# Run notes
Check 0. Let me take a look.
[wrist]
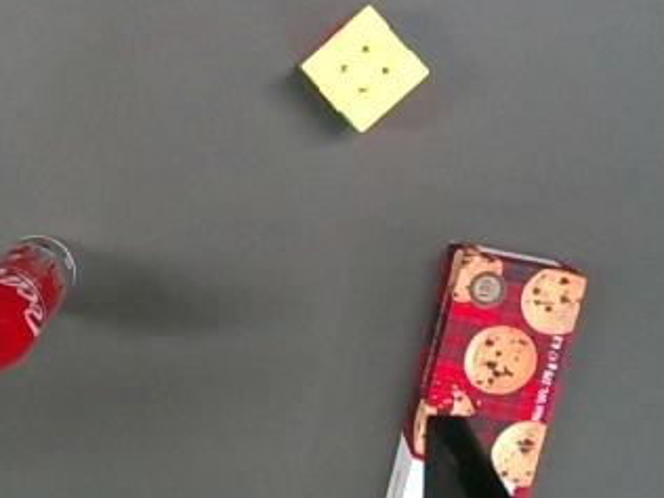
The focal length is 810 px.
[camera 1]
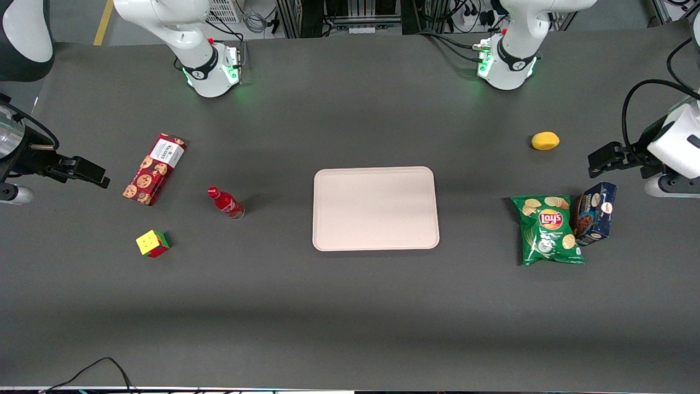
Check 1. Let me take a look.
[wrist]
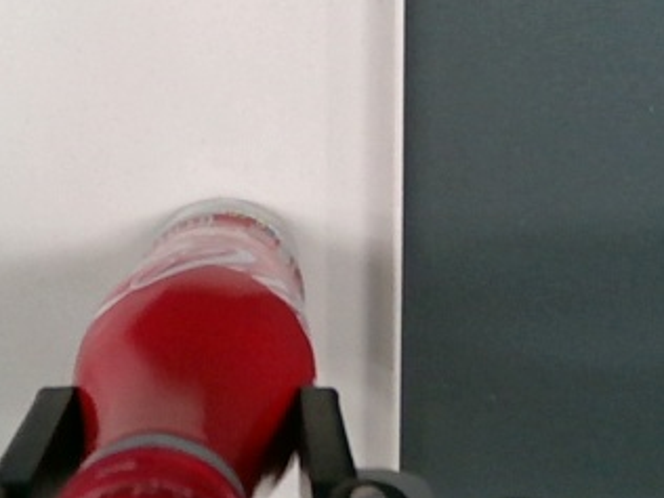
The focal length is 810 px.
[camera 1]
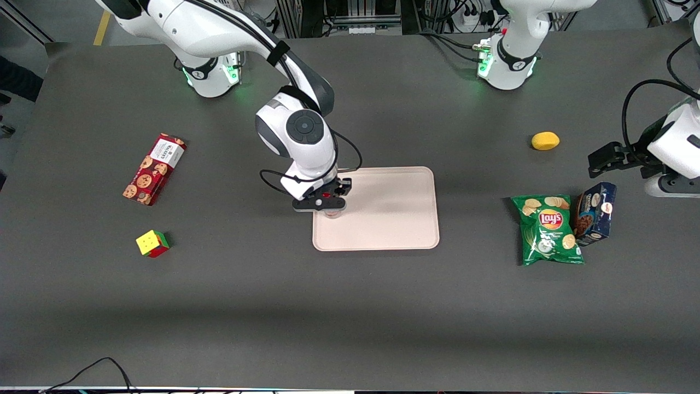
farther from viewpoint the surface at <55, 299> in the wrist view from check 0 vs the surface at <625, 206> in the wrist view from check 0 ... The surface at <625, 206> in the wrist view from check 0
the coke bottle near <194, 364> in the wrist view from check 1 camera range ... 15.3 cm
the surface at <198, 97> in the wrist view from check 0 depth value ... 53.9 cm
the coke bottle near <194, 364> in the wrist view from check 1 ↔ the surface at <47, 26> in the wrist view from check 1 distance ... 16.1 cm
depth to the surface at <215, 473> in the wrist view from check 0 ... 60.8 cm
